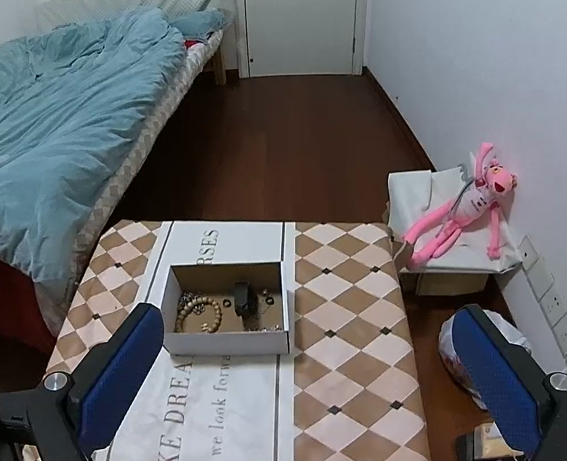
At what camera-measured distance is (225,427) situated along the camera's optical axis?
402mm

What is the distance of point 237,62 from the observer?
2353mm

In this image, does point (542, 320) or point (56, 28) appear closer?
point (542, 320)

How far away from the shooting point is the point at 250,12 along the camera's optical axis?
6.786 ft

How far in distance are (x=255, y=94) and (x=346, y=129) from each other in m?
0.746

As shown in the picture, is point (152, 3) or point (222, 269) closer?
point (222, 269)

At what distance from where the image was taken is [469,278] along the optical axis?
0.909 meters

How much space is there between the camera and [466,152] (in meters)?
1.093

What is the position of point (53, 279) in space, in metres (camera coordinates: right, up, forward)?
(-0.433, -0.098, 0.550)

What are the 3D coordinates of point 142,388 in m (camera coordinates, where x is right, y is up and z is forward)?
(-0.205, -0.229, 0.437)

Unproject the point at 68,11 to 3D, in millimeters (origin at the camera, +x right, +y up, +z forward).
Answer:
(-1554, 1492, 1740)

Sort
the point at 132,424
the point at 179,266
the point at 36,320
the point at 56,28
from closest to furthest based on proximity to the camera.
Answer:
the point at 132,424 → the point at 179,266 → the point at 36,320 → the point at 56,28

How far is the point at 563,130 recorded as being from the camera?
586 millimetres

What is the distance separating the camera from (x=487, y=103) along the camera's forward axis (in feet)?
2.970

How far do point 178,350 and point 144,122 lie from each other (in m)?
0.788

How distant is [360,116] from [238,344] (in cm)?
177.0

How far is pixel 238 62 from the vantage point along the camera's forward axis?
235.3 centimetres

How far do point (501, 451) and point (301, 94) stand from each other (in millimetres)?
2189

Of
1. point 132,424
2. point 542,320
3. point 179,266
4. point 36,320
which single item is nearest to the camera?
point 132,424

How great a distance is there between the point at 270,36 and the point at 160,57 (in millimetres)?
1314

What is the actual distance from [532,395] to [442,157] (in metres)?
1.422

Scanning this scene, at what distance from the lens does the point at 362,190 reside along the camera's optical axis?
144.6cm

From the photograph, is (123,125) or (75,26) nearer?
(123,125)
